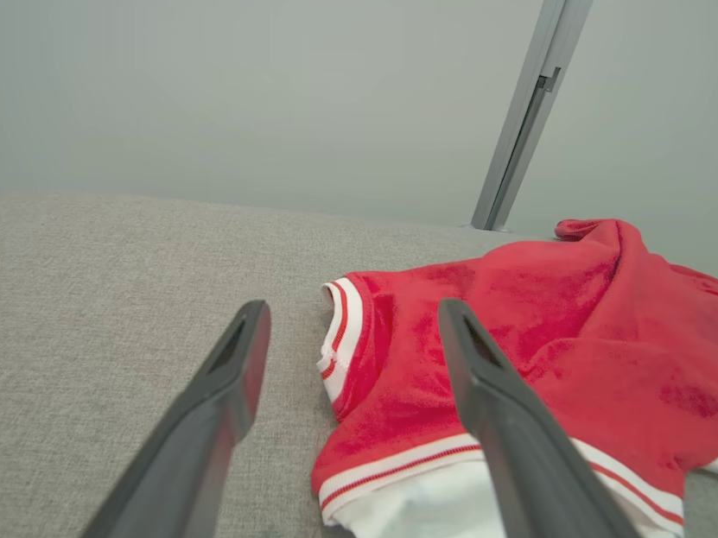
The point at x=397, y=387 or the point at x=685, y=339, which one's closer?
The point at x=397, y=387, it seems.
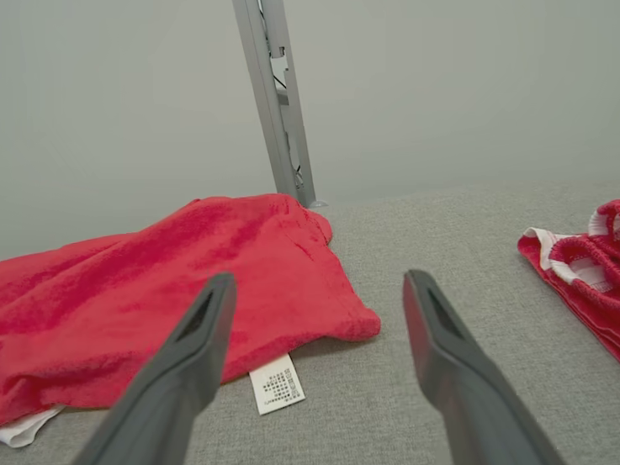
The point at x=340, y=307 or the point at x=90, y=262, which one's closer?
The point at x=340, y=307, it seems.
